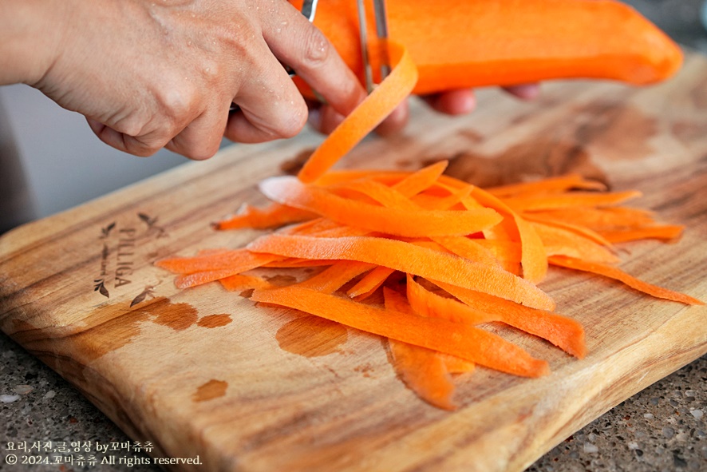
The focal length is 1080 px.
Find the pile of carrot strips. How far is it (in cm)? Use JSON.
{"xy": [428, 253], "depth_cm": 44.0}
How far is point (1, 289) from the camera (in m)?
0.471
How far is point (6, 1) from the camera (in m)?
0.385
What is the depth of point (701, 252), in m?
0.490
